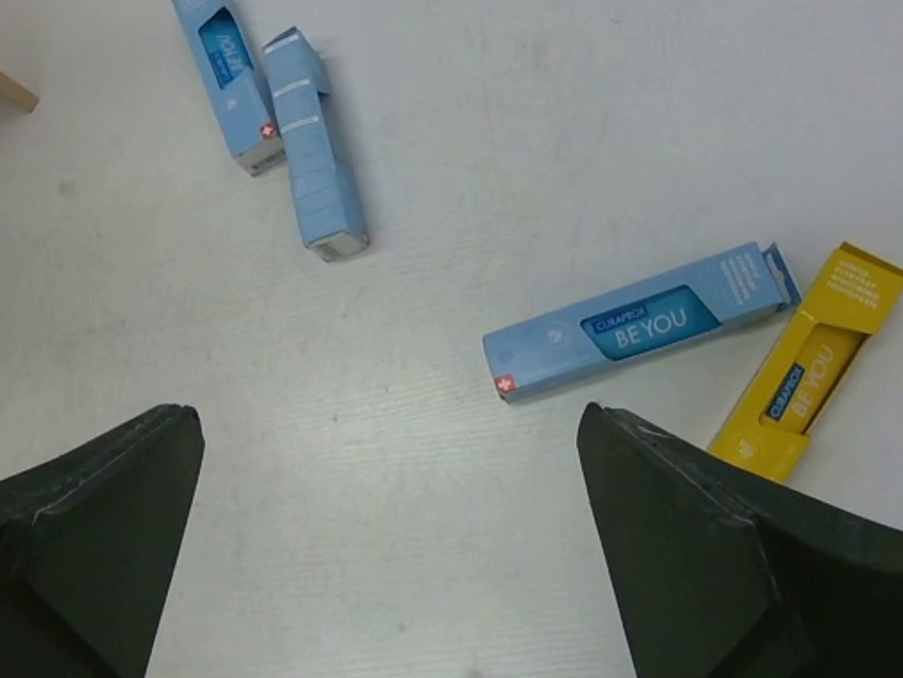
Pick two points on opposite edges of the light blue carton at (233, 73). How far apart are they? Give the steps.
True size ≈ 3.9 cm
Opposite edges: (203, 85), (253, 66)
Size in pixels = √((253 - 203)² + (85 - 66)²) = 53 px
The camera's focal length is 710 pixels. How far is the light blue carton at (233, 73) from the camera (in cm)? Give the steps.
Depth = focal length × true size / size in pixels = 710 × 3.9 / 53 = 52.2 cm
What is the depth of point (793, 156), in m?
0.41
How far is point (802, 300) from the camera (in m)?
0.36
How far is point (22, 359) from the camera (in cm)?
53.9
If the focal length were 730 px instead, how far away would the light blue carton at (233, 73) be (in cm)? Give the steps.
Depth = focal length × true size / size in pixels = 730 × 3.9 / 53 = 53.7 cm
